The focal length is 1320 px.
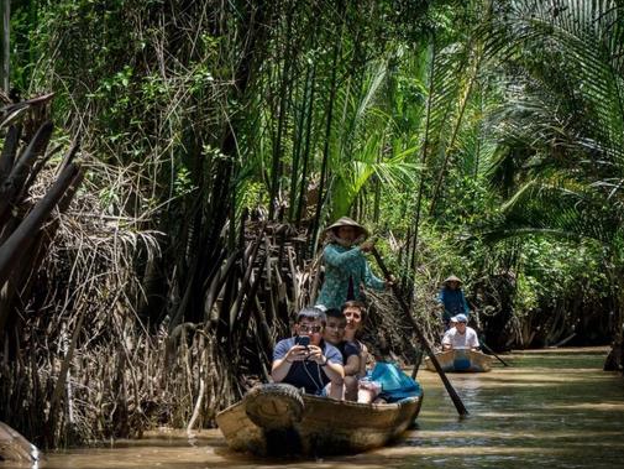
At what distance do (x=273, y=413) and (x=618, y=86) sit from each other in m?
11.3

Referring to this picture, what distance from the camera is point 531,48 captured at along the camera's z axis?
20376mm

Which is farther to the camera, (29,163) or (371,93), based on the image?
(371,93)

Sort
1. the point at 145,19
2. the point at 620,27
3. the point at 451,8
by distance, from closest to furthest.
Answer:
the point at 145,19 → the point at 451,8 → the point at 620,27

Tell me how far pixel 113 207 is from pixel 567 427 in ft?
16.0

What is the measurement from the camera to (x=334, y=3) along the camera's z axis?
42.4 feet

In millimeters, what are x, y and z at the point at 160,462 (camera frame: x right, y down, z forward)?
(-1122, 1679, 9753)

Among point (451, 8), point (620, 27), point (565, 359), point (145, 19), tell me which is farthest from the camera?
point (565, 359)

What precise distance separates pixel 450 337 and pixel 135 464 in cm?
1377

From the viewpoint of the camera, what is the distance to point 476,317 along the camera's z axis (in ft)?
95.1

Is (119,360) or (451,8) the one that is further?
(451,8)

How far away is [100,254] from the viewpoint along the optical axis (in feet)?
35.0

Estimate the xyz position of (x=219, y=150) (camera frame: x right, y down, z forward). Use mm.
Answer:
(-842, -764, 11984)

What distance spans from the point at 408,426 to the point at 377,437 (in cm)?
147

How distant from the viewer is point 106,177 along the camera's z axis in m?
11.2

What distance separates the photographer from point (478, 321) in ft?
96.9

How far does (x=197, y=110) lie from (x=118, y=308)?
2161mm

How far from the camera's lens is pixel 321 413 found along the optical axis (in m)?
9.86

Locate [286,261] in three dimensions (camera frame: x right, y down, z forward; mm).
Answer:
(-290, 304, 14755)

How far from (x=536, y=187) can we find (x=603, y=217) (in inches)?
120

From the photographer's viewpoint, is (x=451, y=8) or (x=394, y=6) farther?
(x=451, y=8)

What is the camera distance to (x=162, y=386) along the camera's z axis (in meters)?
11.7

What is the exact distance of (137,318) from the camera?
37.3ft
